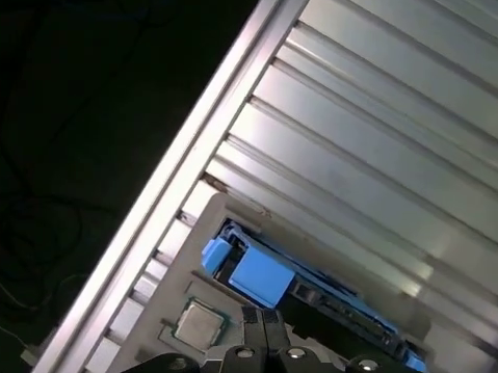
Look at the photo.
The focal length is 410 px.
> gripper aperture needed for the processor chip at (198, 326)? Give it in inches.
1.3 inches.
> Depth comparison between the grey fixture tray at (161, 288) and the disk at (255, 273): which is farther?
The grey fixture tray.
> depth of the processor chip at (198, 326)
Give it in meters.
0.333 meters.
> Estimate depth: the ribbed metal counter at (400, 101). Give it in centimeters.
36.3 centimeters.
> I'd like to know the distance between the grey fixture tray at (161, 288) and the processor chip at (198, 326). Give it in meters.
0.044 meters.
